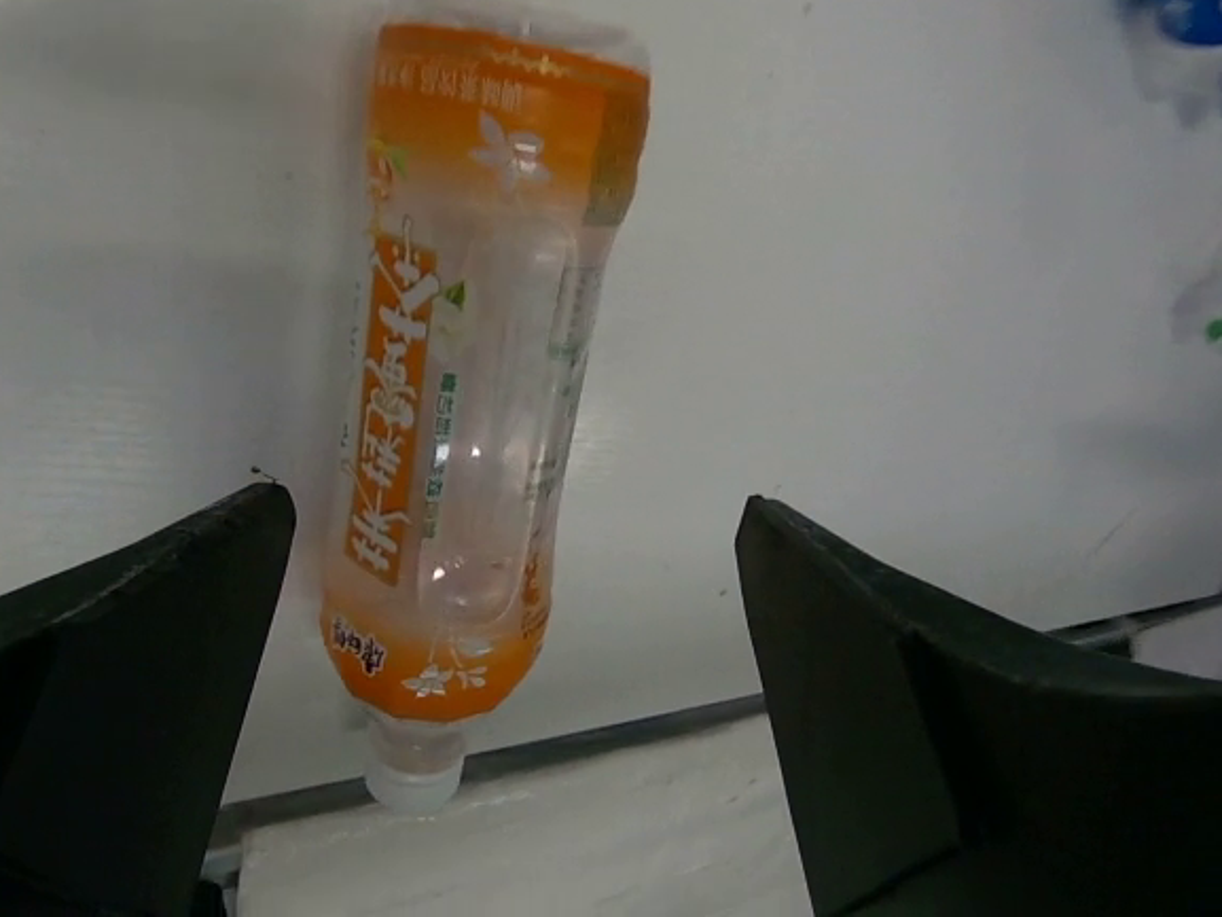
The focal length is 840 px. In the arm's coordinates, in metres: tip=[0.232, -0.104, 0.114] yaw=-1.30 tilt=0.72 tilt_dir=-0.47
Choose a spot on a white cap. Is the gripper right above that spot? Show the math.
White cap: at (405, 790)
Going straight down, the gripper lands at: (402, 416)
Gap right in the picture ≈ 0.000 m
Gap up in the picture ≈ -0.131 m
Picture right, in the arm's axes = (cos(yaw), sin(yaw)) = (cos(-1.30), sin(-1.30)) = (0.267, -0.964)
Picture up, in the arm's axes = (-sin(yaw), cos(yaw)) = (0.964, 0.267)
Move = gap right × picture right + gap up × picture up = 0.000 × (0.267, -0.964) + (-0.131) × (0.964, 0.267) = (-0.126, -0.035) m
Goal = tip + move = (0.232, -0.104) + (-0.126, -0.035) = (0.106, -0.139) m
Length of the move = √((-0.126)² + (-0.035)²) = 0.131 m
Lined up (within 0.02 m)? 0.131 ≥ 0.02, so no
